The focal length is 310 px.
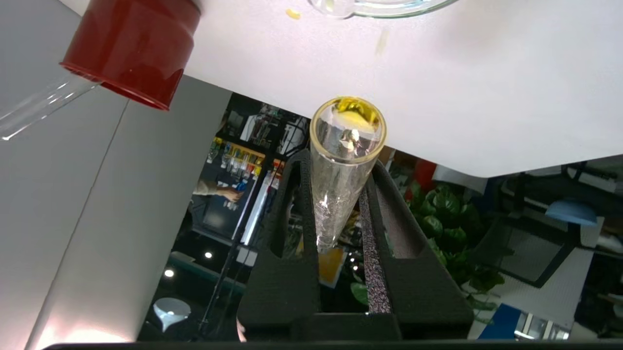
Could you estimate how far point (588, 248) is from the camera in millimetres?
1950

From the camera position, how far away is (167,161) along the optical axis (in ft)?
2.486

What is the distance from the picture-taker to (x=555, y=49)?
156mm

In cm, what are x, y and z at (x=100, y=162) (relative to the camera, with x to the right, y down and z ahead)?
(-36.9, -1.8, 55.1)

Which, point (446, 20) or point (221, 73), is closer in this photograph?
point (446, 20)

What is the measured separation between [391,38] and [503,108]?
0.346ft

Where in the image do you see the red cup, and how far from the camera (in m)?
(132, 48), 0.231 m

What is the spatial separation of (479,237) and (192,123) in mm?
1941

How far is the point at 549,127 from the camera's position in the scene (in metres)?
0.236

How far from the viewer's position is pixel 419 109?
0.981 ft

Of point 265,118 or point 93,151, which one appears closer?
point 93,151

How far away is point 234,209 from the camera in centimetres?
437.9

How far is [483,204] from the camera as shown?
2.136m

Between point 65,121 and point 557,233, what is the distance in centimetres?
232.8

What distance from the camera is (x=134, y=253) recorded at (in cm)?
76.2

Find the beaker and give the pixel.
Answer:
(379, 5)

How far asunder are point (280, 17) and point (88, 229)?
1.876 feet

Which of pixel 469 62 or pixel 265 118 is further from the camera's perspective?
pixel 265 118

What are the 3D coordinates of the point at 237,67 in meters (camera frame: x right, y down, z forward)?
(-0.090, -0.133, 0.397)
